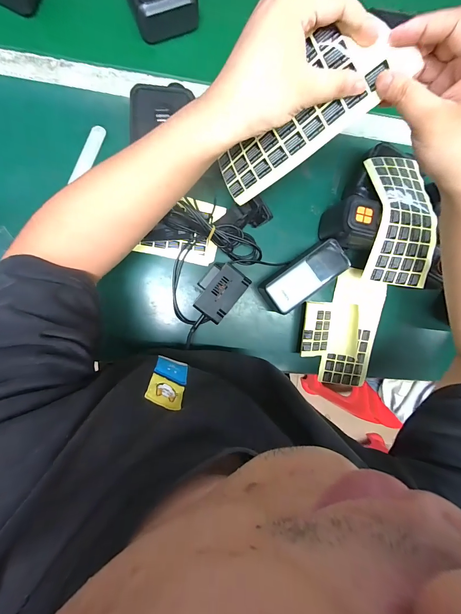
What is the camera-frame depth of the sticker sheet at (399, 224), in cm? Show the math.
Edge pixels: (401, 157), (399, 286)
Actual size across the line of sight ≈ 18.1 cm
Size in pixels = √((401 - 399)² + (286 - 157)²) = 129 px
Focal length ≈ 290 px
Depth = focal length · actual size / size in pixels = 290 · 18.1 / 129 = 40.7 cm
